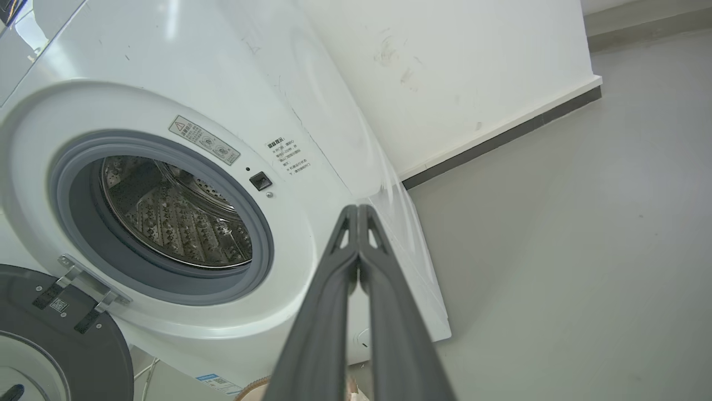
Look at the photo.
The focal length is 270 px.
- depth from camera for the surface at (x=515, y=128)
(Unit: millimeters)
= 915
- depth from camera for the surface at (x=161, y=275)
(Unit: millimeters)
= 529
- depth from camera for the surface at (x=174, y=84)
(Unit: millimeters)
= 282
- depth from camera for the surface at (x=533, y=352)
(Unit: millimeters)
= 465
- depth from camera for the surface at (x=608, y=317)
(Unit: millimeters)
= 441
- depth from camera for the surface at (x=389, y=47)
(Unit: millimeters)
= 810
